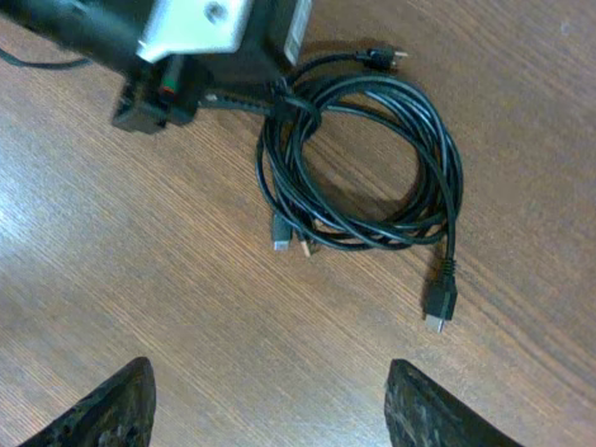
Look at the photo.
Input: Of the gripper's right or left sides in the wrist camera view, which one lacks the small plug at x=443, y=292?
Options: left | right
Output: left
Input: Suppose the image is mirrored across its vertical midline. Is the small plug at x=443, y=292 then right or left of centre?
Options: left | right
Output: left
